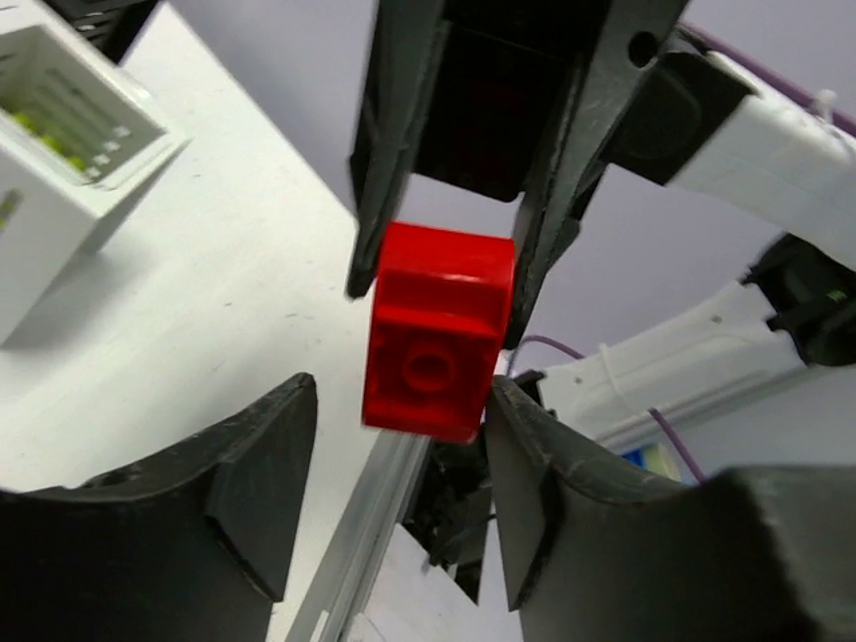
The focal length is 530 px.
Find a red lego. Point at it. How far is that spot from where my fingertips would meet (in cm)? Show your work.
Where the fingertips would meet: pixel (399, 385), depth ≈ 14.9 cm
Red lego: pixel (444, 286), depth ≈ 12.3 cm
Forward = object depth − fingertip depth = 12.3 − 14.9 = -2.6 cm
Right of the fingertips ≈ 1.2 cm
Down from the fingertips ≈ -2.6 cm
Distance = √(forward² + right² + down²) = √((-2.6)² + 1.2² + (-2.6)²) = 3.9 cm
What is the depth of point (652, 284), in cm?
72.0
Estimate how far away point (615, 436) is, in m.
0.74
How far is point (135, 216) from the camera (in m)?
0.42
